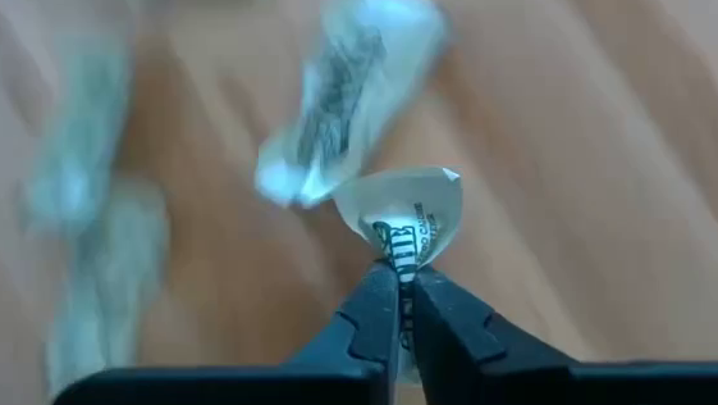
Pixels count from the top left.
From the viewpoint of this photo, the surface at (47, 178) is 124 millimetres away.
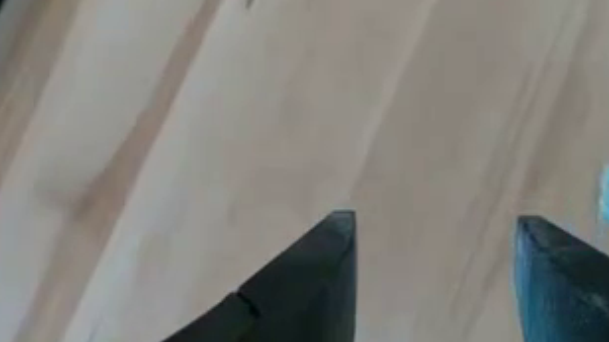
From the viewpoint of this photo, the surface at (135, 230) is 291 millimetres away.
